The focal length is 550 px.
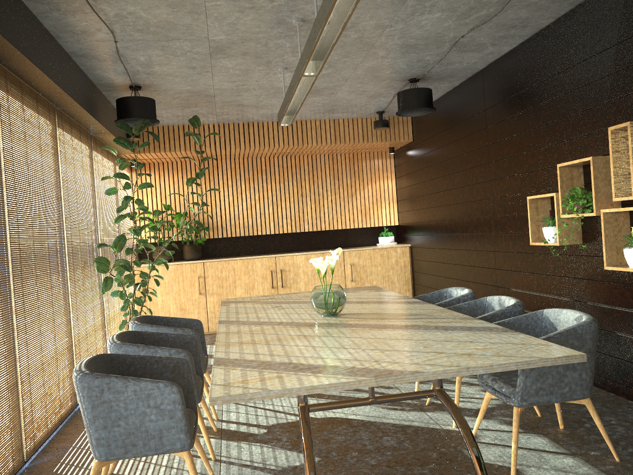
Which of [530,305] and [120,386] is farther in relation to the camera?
[530,305]

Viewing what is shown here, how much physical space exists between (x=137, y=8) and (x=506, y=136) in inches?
165

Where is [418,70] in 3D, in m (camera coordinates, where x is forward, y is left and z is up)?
(6.71, -1.25, 2.04)

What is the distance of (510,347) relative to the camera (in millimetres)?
2909

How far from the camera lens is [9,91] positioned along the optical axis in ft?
14.3

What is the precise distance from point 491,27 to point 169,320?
428 centimetres

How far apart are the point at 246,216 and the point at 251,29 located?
540cm

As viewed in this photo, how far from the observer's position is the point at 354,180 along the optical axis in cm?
1044

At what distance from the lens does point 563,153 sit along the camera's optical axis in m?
5.31

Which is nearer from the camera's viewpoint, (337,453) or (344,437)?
(337,453)

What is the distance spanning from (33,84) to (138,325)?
228 cm

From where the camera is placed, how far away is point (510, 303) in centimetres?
459

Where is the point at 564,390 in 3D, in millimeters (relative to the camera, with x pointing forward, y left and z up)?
(3492, -1581, -975)

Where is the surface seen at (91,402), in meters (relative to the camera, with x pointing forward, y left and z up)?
(3.04, 1.25, -0.92)

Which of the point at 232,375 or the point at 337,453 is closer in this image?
the point at 232,375

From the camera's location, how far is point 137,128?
6.50m

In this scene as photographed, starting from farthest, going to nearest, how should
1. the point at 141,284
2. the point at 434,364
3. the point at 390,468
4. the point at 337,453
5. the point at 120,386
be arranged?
the point at 141,284 > the point at 337,453 > the point at 390,468 > the point at 120,386 > the point at 434,364

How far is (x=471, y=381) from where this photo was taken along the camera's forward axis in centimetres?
552

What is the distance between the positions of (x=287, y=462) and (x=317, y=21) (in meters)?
3.02

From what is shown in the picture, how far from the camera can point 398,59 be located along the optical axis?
20.3 ft

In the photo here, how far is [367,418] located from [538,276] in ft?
8.41

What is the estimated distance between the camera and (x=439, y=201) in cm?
847

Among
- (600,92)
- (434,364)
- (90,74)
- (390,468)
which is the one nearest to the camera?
(434,364)
